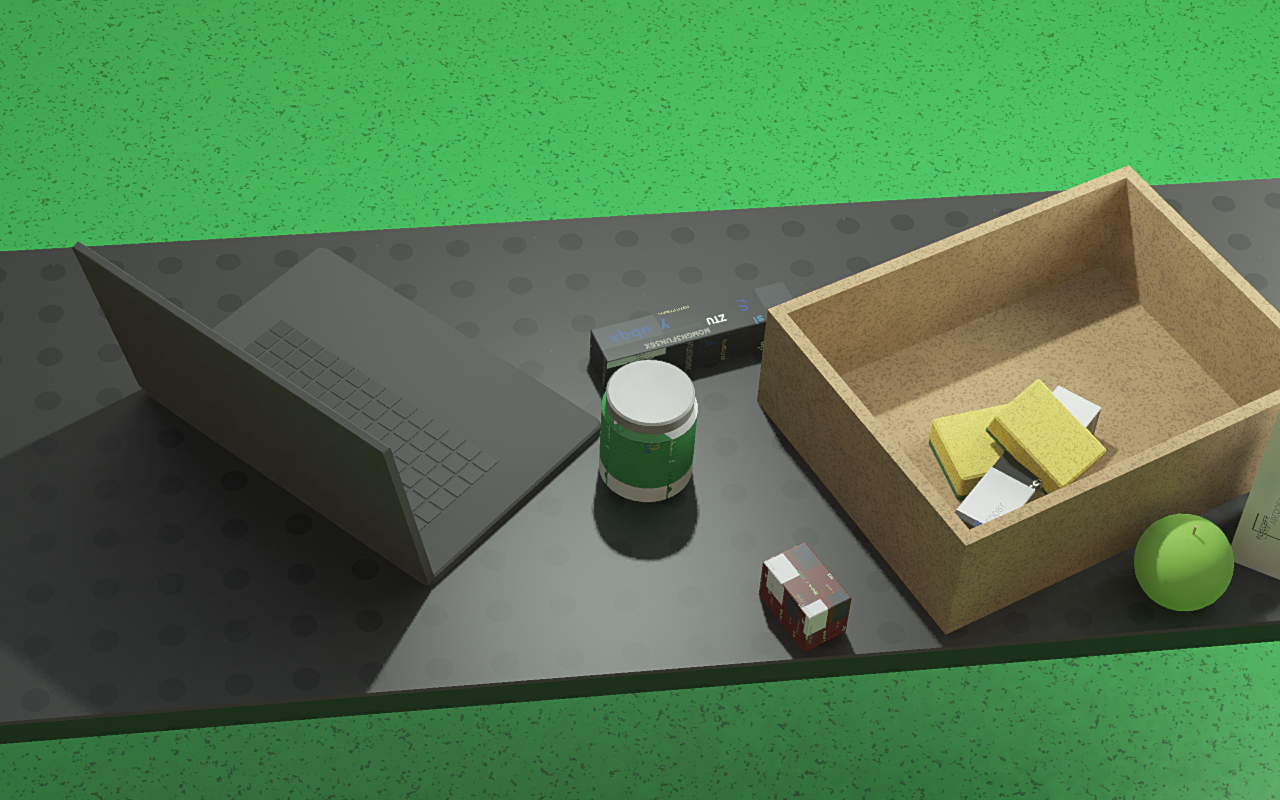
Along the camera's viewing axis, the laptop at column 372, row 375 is 7.3 ft out.
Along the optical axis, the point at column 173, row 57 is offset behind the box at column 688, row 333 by 4.0 ft.
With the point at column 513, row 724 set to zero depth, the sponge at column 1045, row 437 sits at -1.9 ft.
